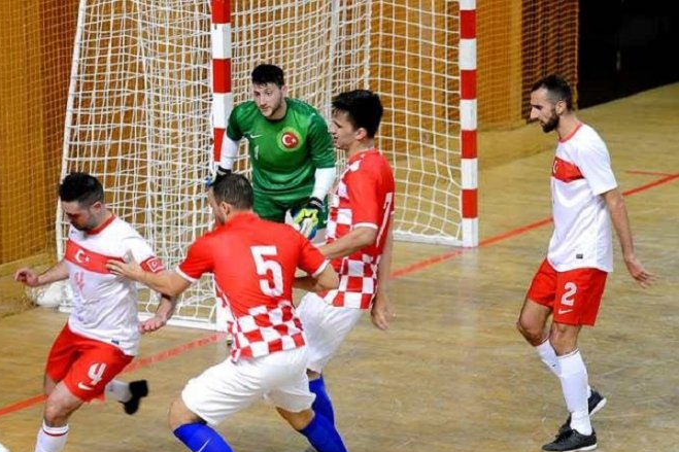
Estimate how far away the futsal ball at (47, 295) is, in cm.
2097.2
